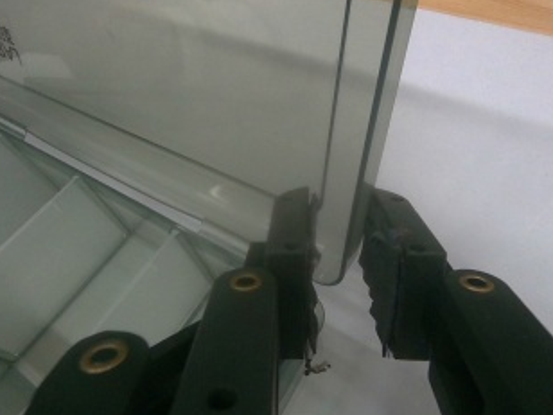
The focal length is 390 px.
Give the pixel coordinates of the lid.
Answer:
(169, 88)

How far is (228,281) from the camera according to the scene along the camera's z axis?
7.2cm

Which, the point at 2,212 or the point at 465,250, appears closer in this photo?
the point at 465,250

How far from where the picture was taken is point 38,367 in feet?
0.479

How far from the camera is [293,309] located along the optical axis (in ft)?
0.256

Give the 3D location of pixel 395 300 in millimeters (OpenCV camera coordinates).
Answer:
(25, 19, 79)

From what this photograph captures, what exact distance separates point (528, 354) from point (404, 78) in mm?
175

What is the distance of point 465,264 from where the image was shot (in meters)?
0.140

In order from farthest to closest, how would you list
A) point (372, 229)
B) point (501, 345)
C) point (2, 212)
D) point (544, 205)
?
point (2, 212)
point (544, 205)
point (372, 229)
point (501, 345)

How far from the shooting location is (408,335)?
3.13 inches

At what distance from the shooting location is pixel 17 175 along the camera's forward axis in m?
0.171

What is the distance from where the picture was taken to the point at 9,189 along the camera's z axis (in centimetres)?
17.2

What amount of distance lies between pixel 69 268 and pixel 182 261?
0.054 metres

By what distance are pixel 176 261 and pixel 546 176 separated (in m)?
0.149

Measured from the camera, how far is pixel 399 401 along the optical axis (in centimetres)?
12.1

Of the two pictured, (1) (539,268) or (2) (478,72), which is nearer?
(1) (539,268)

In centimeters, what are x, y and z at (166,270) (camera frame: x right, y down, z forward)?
(-3.4, 2.0, 12.4)

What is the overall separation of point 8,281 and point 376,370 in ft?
0.410
